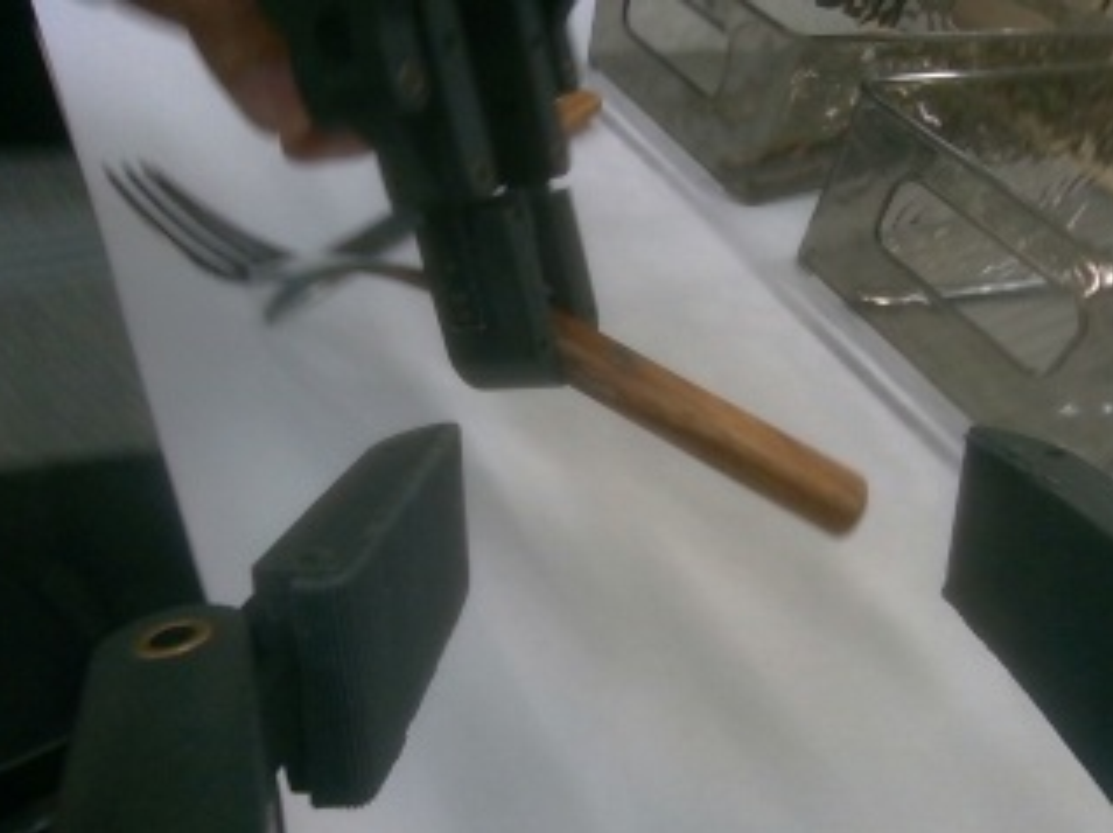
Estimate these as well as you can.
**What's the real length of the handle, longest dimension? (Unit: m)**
0.075 meters

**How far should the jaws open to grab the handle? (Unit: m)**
0.013 meters

